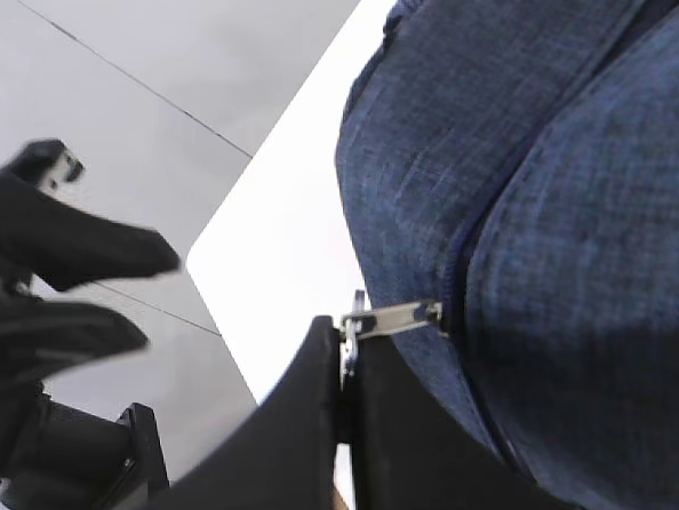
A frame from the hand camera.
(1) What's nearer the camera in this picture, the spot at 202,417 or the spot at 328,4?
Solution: the spot at 328,4
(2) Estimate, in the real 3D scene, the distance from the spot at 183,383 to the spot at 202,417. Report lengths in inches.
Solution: 6.0in
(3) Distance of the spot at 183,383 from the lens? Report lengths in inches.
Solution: 62.4in
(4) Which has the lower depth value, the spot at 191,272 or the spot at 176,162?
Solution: the spot at 191,272
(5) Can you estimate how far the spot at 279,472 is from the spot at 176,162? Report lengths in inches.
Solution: 50.0in
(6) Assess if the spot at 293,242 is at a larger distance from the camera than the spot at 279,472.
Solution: yes
